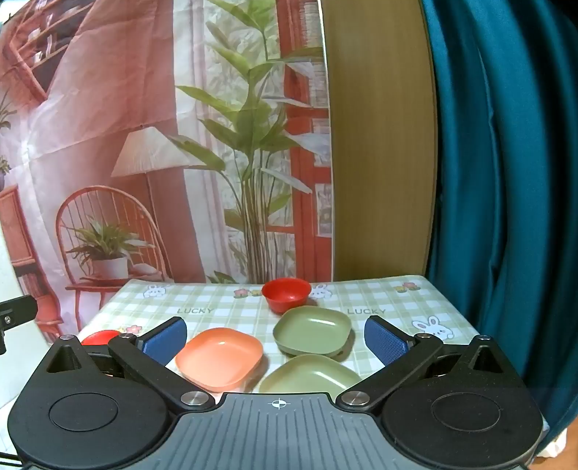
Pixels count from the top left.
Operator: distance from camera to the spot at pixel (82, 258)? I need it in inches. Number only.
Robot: 29.4
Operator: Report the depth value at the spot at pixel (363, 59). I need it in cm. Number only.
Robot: 60.8
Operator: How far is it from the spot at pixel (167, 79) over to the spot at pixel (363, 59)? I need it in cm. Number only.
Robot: 51.9
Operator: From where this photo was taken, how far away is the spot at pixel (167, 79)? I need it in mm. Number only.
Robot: 584
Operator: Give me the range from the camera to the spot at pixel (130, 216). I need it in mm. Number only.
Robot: 718
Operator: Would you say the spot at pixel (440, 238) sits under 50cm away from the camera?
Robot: No.
